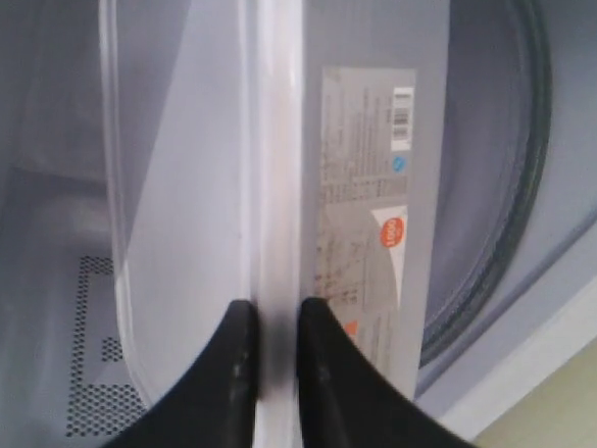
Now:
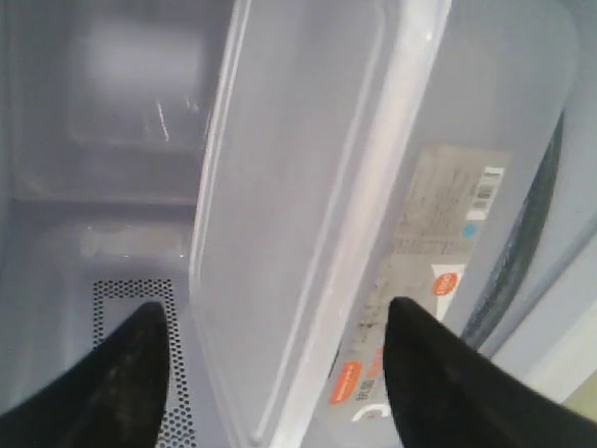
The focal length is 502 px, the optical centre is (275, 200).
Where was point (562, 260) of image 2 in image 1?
[530, 276]
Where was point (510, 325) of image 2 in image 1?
[478, 330]
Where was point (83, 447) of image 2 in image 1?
on the gripper
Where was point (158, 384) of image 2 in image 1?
on the gripper
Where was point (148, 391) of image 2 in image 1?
on the gripper
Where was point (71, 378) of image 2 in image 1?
on the gripper
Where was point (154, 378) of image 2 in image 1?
on the gripper
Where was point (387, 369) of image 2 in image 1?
on the gripper
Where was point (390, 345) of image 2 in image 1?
on the gripper
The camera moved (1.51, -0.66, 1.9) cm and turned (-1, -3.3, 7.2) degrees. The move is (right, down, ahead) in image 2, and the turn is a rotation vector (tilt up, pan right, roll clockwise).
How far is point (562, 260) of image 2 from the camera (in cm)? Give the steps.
Match in image 1: (530, 276)
Lens distortion: small
Corrected for the turn = (530, 276) rotated by (1, 3.3, -7.2) degrees = (574, 234)
Shift in y = 234 - 260 = -26 px
Pixels from centre = 234 - 200 = 34 px
Depth = (focal length * move down - pixels from centre * move ahead) / shift = (502 * (-0.66) - 34 * 1.9) / (-26) = (-331.32 - 64.6) / (-26) = -395.92 / (-26) = 15.2 cm
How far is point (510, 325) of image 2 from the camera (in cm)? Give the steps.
Match in image 1: (478, 330)
Lens distortion: small
Corrected for the turn = (478, 330) rotated by (1, 3.3, -7.2) degrees = (526, 295)
Shift in y = 295 - 325 = -30 px
Pixels from centre = 295 - 200 = 95 px
Depth = (focal length * move down - pixels from centre * move ahead) / shift = (502 * (-0.66) - 95 * 1.9) / (-30) = (-331.32 - 180.5) / (-30) = -511.82 / (-30) = 17.1 cm
